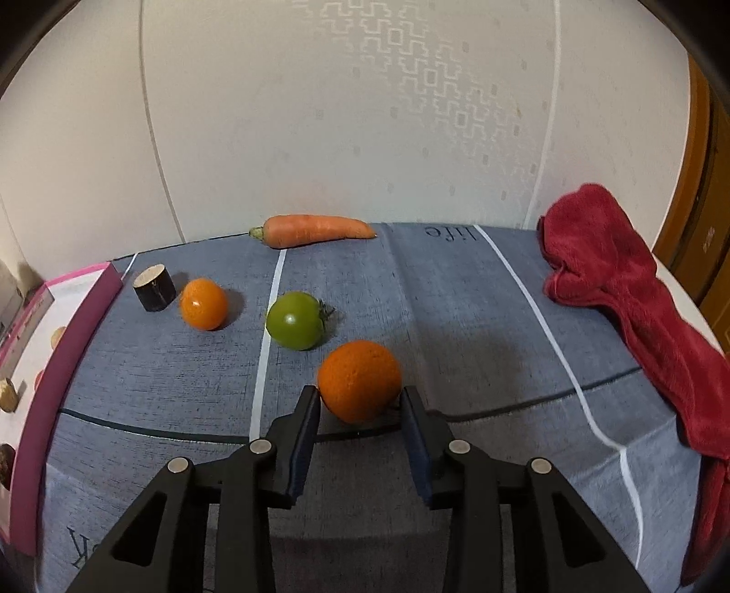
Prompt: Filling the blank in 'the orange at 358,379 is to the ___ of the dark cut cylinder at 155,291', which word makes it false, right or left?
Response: Left

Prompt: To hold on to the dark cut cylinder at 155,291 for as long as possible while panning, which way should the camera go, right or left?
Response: Left

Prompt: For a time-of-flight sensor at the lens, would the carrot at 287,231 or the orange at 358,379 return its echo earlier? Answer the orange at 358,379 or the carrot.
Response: The orange

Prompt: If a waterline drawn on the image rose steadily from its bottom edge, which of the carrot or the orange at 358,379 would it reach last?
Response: The carrot

